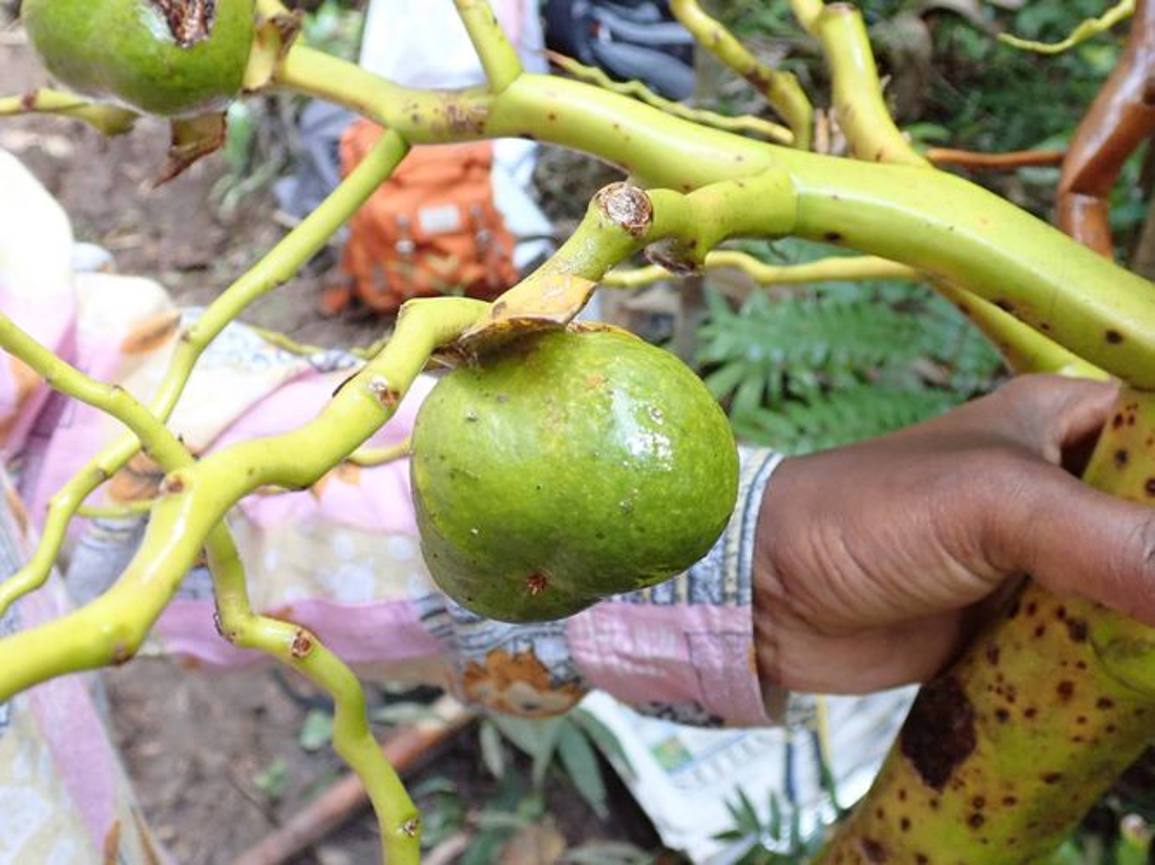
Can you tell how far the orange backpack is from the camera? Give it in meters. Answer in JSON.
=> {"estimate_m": 2.78}
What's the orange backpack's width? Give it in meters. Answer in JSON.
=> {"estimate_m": 0.32}
